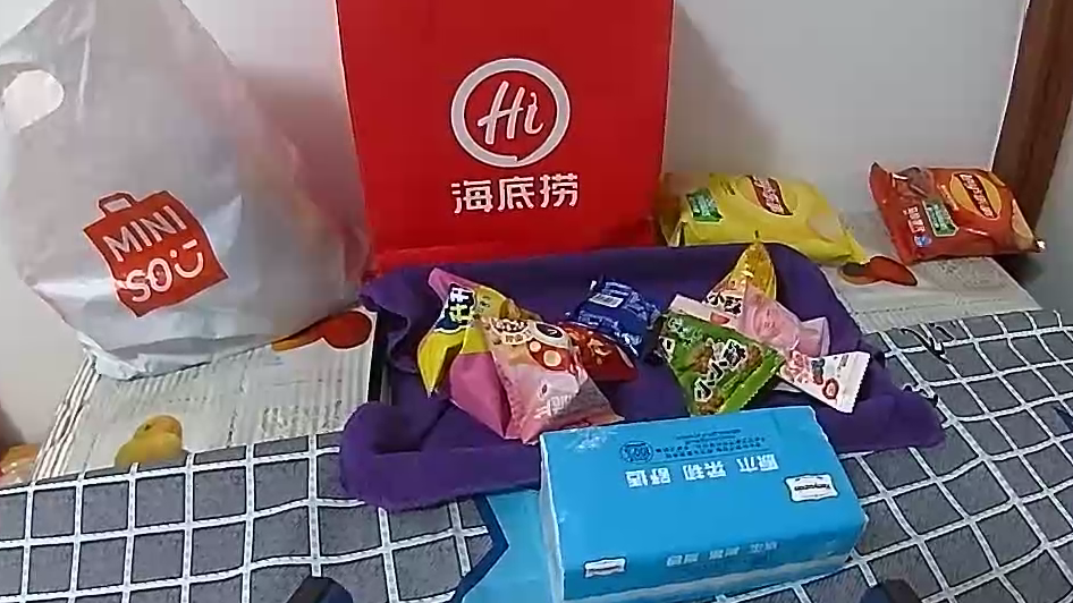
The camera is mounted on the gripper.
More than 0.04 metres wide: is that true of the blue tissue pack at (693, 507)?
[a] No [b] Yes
[b]

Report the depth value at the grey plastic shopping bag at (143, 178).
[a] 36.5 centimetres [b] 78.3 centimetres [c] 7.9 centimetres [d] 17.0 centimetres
[a]

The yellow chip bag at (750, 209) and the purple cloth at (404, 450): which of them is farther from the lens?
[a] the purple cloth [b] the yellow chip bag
[b]

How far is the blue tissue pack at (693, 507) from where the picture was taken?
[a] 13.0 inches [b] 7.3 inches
[a]

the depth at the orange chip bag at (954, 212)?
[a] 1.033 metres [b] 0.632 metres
[b]

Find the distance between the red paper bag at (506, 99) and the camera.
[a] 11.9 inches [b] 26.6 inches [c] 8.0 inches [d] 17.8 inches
[d]

